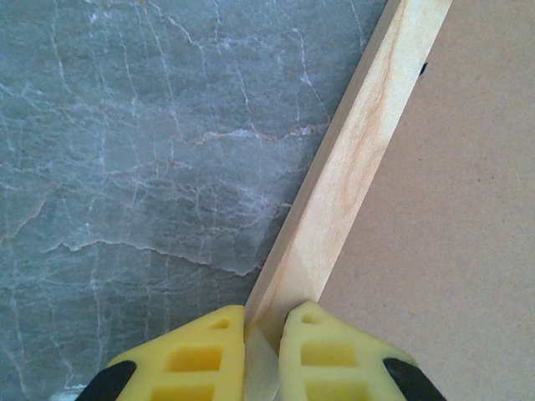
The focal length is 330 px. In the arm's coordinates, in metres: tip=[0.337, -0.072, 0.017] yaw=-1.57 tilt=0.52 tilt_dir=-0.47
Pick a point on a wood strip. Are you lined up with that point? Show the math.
Wood strip: pixel (359, 159)
Where the gripper would land: (267, 322)
Error right in the image ≈ 0.027 m
Error up in the image ≈ 0.046 m
Image right, in the arm's axes = (cos(yaw), sin(yaw)) = (cos(-1.57), sin(-1.57)) = (0.001, -1.000)
Image up, in the arm's axes = (-sin(yaw), cos(yaw)) = (1.000, 0.001)
Move = error right · image right + error up · image up = 0.027 · (0.001, -1.000) + 0.046 · (1.000, 0.001) = (0.046, -0.027) m
New position = tip + move = (0.337, -0.072) + (0.046, -0.027) = (0.383, -0.099) m
Distance to move = √(0.046² + (-0.027)²) = 0.053 m
Lined up (within 0.02 m)? 0.053 ≥ 0.02, so no
